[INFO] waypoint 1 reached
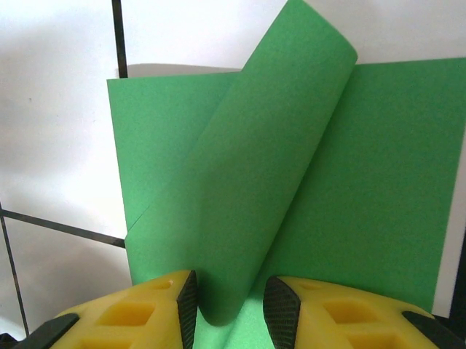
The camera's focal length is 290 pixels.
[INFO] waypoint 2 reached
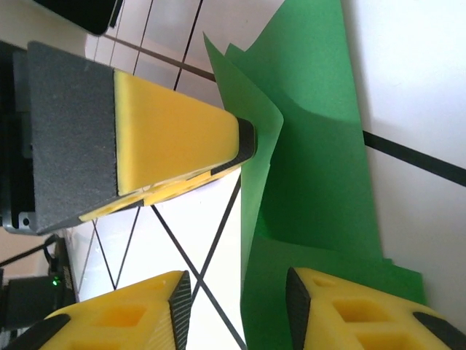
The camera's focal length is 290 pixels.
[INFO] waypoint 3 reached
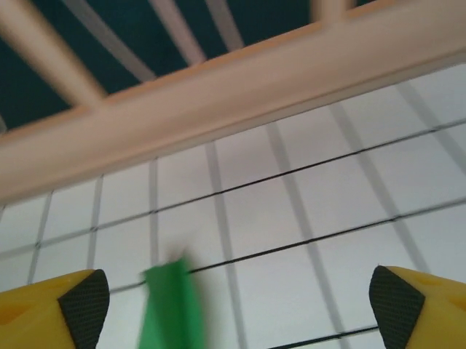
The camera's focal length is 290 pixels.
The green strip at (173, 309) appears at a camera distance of 12.9 inches.
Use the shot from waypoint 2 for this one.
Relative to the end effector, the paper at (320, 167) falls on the right.
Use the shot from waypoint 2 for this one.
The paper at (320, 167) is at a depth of 4.1 inches.
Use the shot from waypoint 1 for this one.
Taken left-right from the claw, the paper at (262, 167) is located 0.2 inches to the right.
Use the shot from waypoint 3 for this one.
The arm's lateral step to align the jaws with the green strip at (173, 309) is 2.8 inches to the left.
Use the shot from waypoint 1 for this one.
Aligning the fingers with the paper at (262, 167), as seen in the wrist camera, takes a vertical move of 1.7 inches up.
